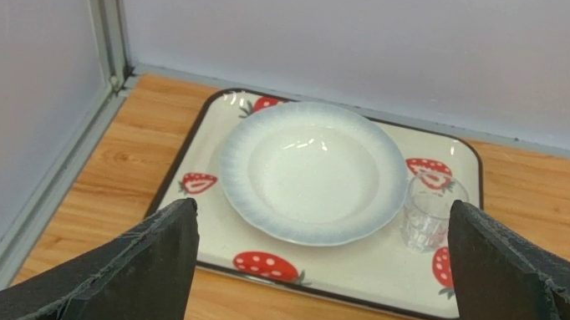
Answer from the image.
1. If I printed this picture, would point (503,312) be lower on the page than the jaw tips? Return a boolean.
true
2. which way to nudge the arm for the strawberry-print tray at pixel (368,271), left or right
right
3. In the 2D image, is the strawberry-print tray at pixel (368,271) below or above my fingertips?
below
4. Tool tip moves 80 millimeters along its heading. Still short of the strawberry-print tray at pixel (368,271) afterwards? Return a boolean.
true
